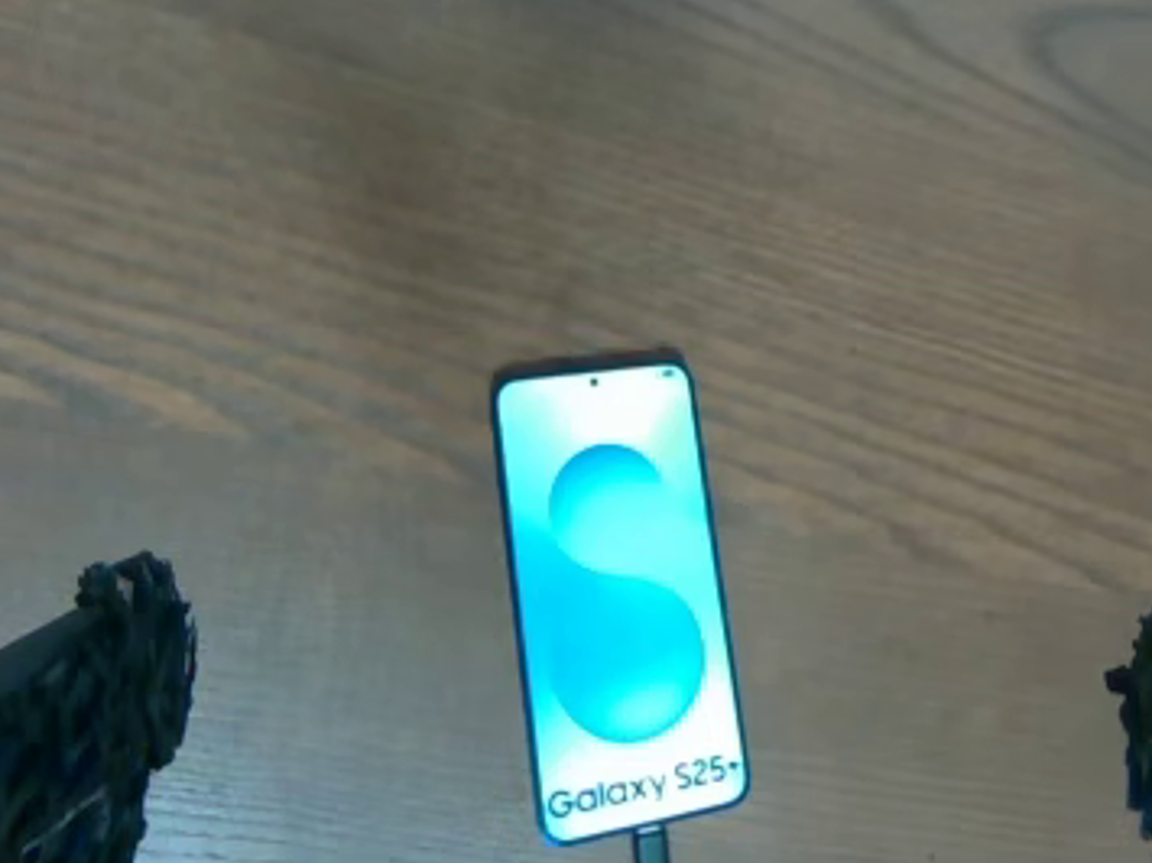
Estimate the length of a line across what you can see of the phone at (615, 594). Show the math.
Real span ≈ 7.4 cm
Edge pixels: (513, 606), (719, 583)
Span in the image = √((719 − 513)² + (606 − 583)²) = 207 px
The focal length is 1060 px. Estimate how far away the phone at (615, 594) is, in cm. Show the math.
Depth = focal length × real span / span in the image = 1060 × 7.4 / 207 = 37.9 cm
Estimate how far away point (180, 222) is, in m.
0.362
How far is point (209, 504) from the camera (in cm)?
34.5
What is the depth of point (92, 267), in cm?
35.0
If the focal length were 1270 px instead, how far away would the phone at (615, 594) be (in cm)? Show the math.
Depth = focal length × real span / span in the image = 1270 × 7.4 / 207 = 45.4 cm
